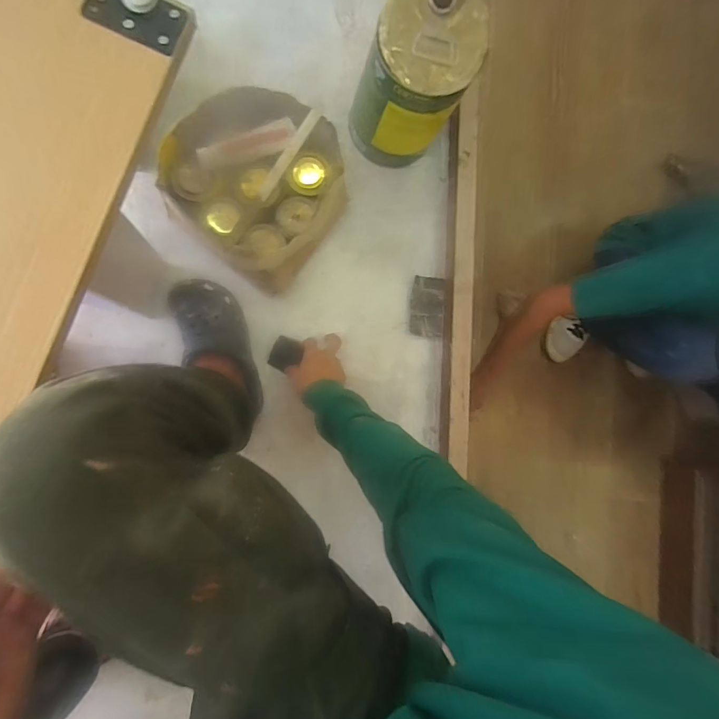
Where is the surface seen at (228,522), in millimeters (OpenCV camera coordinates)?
(-83, 102, 241)

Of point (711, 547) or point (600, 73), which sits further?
point (600, 73)

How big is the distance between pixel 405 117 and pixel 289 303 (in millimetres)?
342

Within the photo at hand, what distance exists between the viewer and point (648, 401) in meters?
1.221

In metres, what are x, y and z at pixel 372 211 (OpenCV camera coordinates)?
(0.015, -0.265, 0.744)

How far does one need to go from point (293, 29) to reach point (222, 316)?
567 millimetres

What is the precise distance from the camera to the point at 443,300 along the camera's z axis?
0.785 meters

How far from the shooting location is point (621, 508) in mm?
1254

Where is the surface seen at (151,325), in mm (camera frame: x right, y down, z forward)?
(-376, -60, 682)

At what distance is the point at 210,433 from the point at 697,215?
1.004m

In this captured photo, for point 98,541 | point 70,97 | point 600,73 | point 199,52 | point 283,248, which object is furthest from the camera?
point 600,73

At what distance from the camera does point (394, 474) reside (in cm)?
41.4

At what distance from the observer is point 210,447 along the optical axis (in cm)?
33.3

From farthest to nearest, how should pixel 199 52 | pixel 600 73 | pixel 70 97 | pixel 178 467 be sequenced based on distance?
pixel 600 73 > pixel 199 52 > pixel 70 97 > pixel 178 467

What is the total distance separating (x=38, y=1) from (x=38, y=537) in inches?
17.77

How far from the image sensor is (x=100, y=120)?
33.5 centimetres

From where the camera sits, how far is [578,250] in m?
1.282

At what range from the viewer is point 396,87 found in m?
0.589

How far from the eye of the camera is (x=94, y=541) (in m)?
0.204

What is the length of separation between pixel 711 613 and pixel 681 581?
0.275 feet

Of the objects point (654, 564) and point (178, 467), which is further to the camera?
point (654, 564)

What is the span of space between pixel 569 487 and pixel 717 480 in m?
0.345

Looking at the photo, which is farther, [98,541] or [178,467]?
[178,467]
